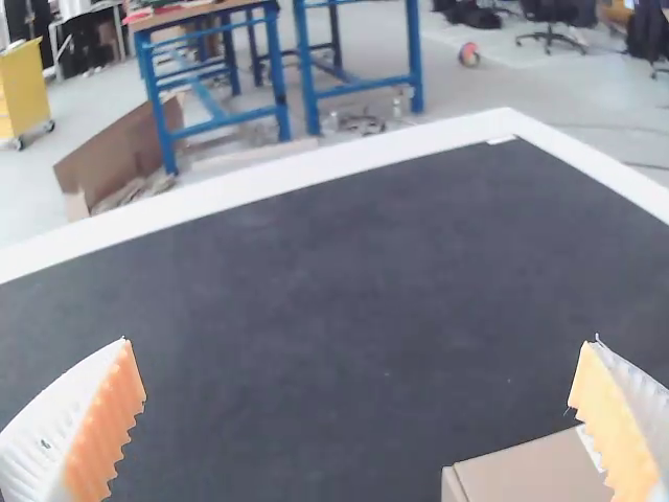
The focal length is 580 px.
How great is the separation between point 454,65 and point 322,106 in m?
1.425

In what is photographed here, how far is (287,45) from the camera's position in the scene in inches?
196.41

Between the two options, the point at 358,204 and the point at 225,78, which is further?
the point at 225,78

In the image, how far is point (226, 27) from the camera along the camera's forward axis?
281.7 centimetres

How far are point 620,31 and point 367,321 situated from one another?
5874 mm

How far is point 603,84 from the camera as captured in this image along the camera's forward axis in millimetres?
4019

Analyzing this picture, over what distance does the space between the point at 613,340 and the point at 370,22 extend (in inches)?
246.57

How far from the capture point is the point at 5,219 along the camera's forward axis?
2910mm

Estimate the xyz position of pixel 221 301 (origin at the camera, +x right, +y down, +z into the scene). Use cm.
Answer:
(-17.0, 4.9, 68.9)

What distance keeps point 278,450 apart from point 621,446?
430 millimetres

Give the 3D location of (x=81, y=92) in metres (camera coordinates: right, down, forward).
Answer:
(-3.162, -1.911, 5.546)

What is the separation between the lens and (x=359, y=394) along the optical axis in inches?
21.34

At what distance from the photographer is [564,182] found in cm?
88.7

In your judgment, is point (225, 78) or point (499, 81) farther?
point (225, 78)

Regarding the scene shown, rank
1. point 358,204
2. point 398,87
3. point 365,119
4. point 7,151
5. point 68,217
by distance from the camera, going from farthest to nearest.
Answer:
point 7,151 > point 398,87 > point 365,119 > point 68,217 > point 358,204

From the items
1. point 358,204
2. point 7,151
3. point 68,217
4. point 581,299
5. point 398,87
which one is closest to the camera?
point 581,299

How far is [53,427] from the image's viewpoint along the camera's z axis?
9.3 cm

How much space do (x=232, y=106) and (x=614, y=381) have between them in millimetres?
4160

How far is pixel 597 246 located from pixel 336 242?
14.09 inches

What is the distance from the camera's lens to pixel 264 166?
1029 mm

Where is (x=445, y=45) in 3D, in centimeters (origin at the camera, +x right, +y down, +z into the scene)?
(82.5, -208.7, 518.8)

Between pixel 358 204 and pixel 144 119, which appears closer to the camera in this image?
pixel 358 204

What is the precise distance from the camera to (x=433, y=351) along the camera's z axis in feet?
1.918
